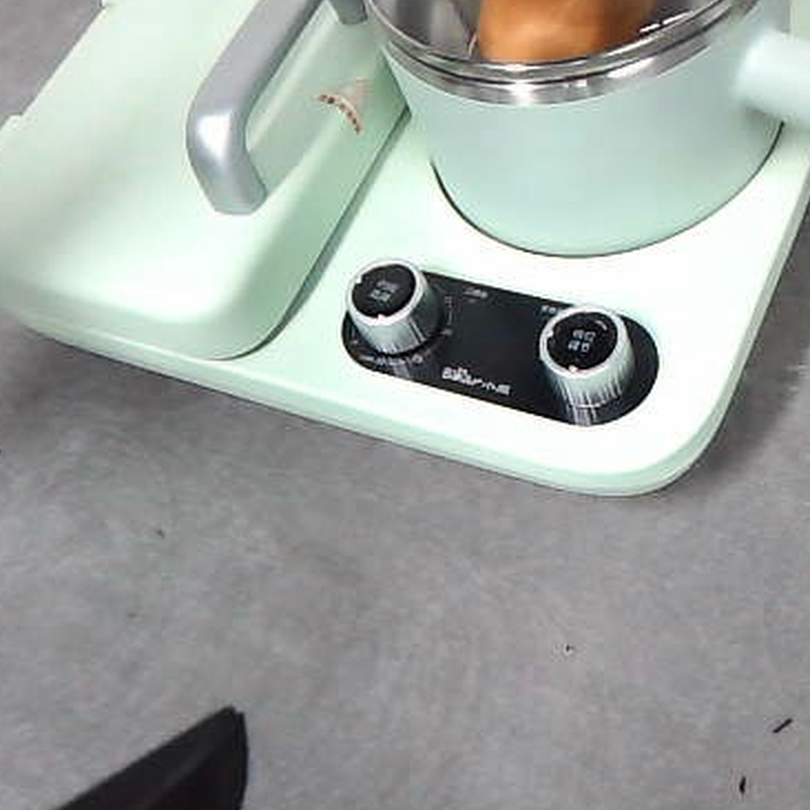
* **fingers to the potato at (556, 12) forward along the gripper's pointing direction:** 0.29 meters
